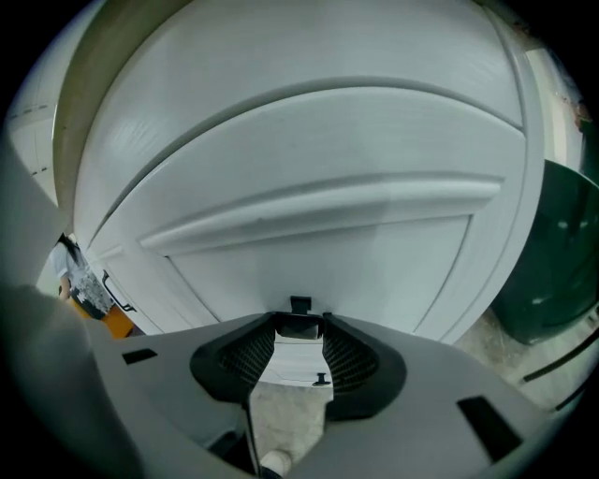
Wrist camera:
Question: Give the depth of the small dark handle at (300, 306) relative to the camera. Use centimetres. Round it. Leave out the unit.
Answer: 10

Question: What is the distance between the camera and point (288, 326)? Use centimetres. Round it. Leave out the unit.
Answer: 10

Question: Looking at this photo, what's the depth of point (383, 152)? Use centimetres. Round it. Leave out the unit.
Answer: 5

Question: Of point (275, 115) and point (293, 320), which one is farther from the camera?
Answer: point (293, 320)

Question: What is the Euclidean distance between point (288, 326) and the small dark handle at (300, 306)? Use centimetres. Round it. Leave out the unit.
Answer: 2

